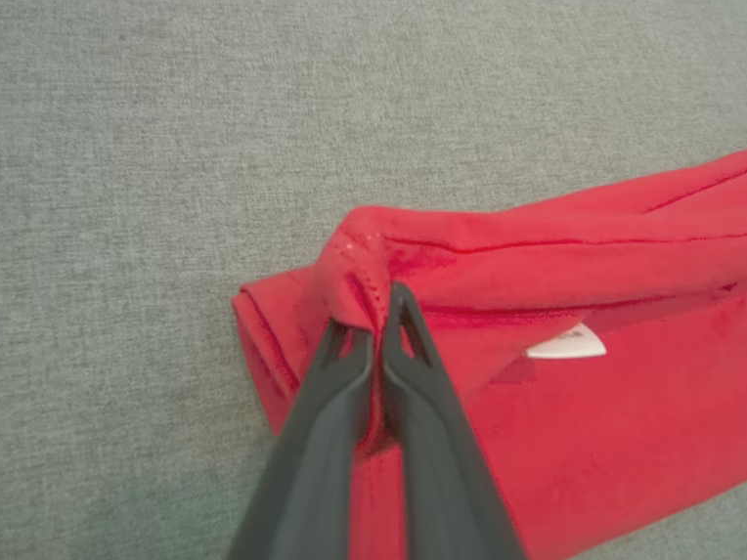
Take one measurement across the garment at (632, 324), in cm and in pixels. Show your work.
Actual size ~ 12.6 cm
Endpoints: (598, 188), (680, 508)
Size in pixels = sqrt((680 - 598)**2 + (508 - 188)**2) = 330 px
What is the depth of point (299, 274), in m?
0.142
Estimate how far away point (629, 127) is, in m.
0.214
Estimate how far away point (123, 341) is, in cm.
13.0
